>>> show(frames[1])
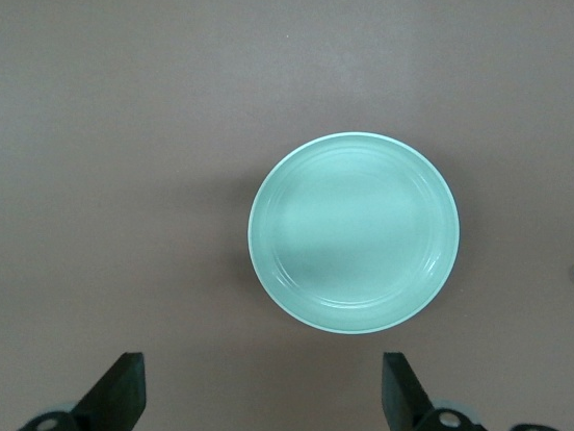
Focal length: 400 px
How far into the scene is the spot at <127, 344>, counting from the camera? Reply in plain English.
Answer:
The spot at <127, 344> sits 451 mm from the camera.
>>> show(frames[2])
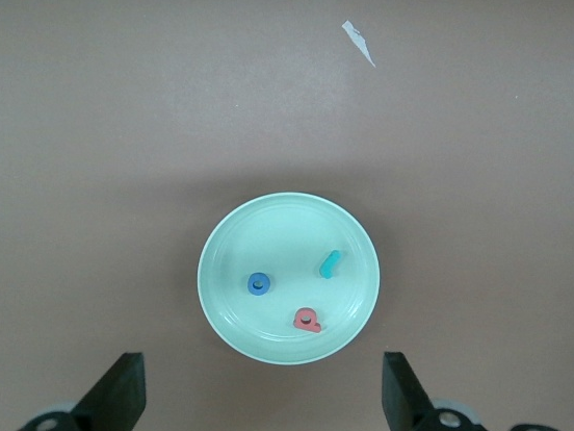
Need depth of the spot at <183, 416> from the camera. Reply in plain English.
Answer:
The range from the camera to the spot at <183, 416> is 496 mm.
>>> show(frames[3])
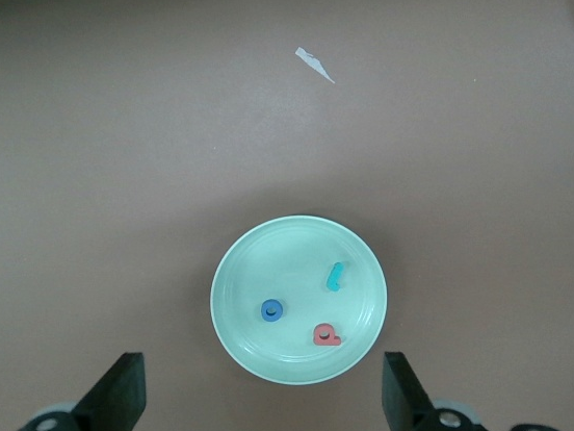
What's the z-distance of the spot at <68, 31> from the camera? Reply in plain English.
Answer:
The depth of the spot at <68, 31> is 429 mm.
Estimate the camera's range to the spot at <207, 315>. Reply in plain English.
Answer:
The spot at <207, 315> sits 478 mm from the camera.
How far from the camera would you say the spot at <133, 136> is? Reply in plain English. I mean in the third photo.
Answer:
By my estimate, the spot at <133, 136> is 447 mm from the camera.
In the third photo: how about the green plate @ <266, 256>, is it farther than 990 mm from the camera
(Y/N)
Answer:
N.
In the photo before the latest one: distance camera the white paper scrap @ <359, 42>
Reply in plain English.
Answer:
The distance from the camera to the white paper scrap @ <359, 42> is 419 mm.
